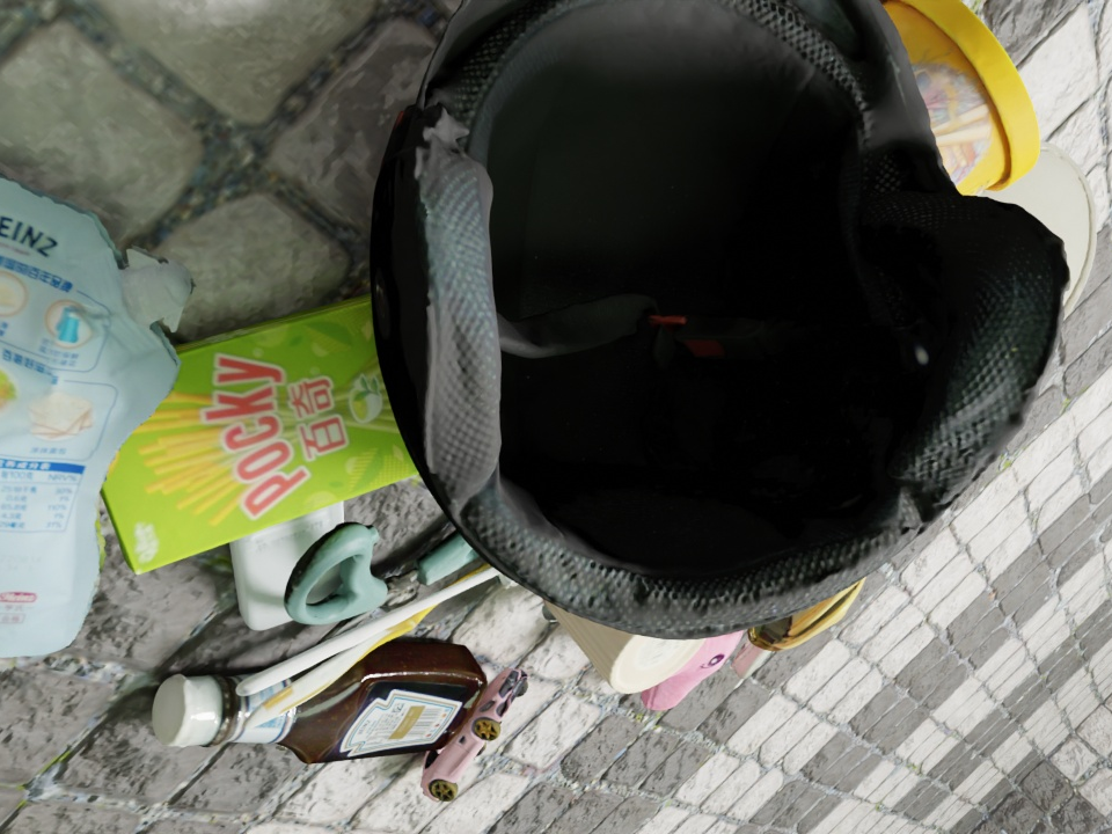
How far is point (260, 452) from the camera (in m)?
0.450
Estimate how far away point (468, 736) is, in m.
0.709
